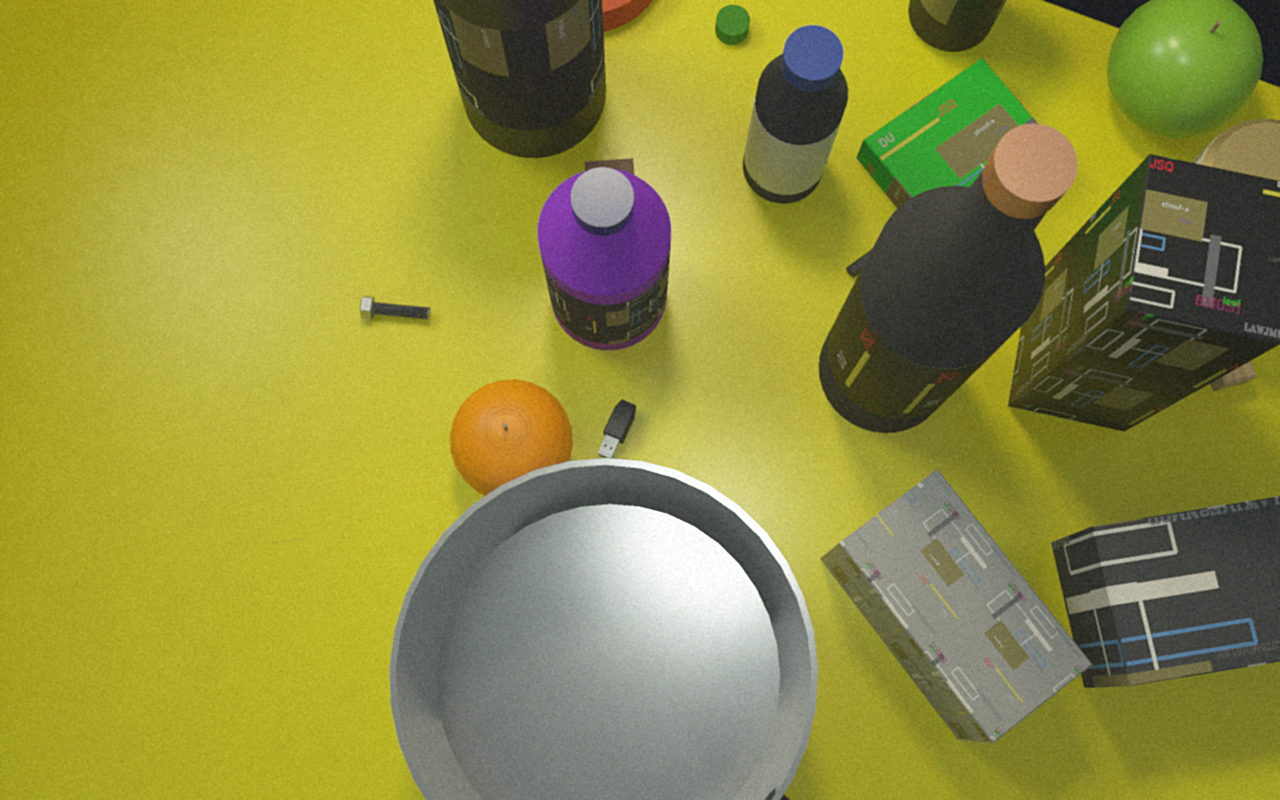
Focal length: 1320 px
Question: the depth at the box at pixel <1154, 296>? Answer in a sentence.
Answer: Seen from the camera, the box at pixel <1154, 296> lies at a depth of 57.9 centimetres.

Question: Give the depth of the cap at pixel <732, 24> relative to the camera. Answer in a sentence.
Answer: The estimated depth of the cap at pixel <732, 24> from the camera is 80.4 centimetres.

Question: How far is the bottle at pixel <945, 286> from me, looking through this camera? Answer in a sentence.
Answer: The bottle at pixel <945, 286> appears at a camera distance of 55.3 centimetres.

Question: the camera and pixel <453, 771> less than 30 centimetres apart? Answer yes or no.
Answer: no

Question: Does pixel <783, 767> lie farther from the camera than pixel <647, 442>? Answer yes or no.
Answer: no

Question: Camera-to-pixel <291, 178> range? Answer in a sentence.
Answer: Pixel <291, 178> lies at roughly 79.5 centimetres from the camera.

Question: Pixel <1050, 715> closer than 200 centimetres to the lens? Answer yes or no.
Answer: yes

